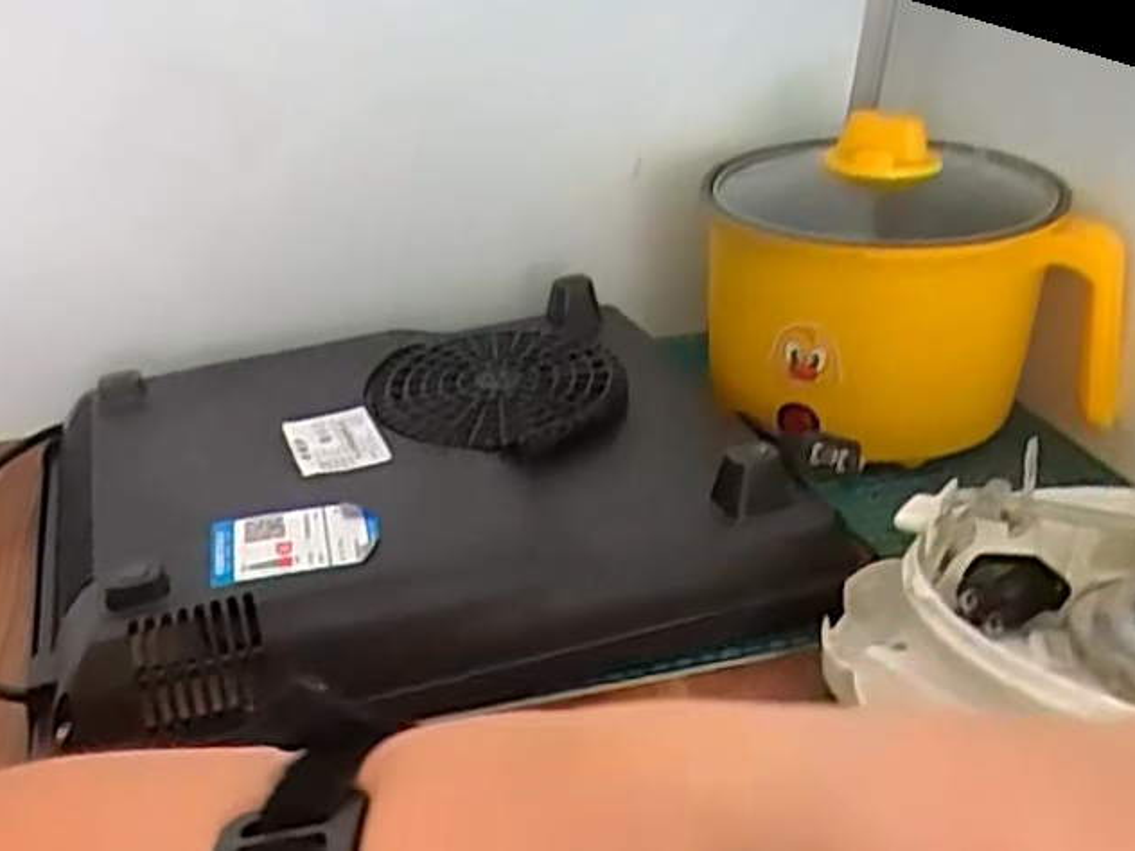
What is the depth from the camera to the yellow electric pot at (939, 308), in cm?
60.4
